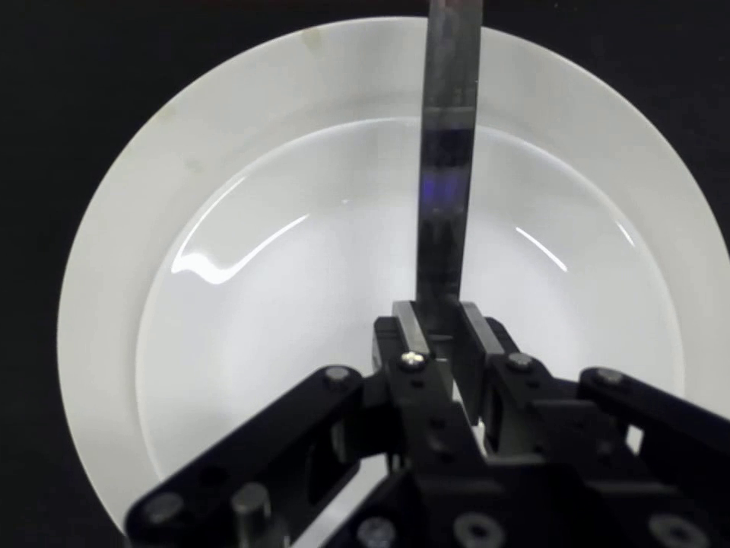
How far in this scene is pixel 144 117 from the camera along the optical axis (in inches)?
8.05

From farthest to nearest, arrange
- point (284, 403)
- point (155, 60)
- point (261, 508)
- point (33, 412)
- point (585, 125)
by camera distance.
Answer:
point (33, 412), point (155, 60), point (585, 125), point (284, 403), point (261, 508)

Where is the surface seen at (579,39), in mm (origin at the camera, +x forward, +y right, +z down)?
(195, 73, -81)

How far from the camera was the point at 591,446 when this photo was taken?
0.10m

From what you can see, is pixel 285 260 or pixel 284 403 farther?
pixel 285 260

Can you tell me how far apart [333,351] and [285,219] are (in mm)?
54

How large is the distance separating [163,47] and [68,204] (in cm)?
7.1

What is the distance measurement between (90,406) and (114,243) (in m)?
0.06

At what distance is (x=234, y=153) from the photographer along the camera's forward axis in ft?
0.62

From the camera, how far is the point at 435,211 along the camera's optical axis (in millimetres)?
154

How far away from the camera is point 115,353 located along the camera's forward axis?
20.4 centimetres

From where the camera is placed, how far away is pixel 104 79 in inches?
7.94

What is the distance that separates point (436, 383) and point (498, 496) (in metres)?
0.04

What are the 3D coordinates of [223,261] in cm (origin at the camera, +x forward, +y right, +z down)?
(19.8, -5.1, -0.4)

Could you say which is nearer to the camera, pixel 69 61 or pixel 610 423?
pixel 610 423

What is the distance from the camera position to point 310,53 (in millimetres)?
177

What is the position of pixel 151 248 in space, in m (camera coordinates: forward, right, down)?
(0.196, -0.076, -0.009)

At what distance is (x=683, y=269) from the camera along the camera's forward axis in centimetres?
19.0

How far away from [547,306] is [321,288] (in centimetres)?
8.3

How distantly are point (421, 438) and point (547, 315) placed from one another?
123mm

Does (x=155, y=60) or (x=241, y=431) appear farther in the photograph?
(x=155, y=60)

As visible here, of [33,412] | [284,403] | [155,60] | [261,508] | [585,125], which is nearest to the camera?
[261,508]

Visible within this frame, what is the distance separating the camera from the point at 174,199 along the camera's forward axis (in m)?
0.19
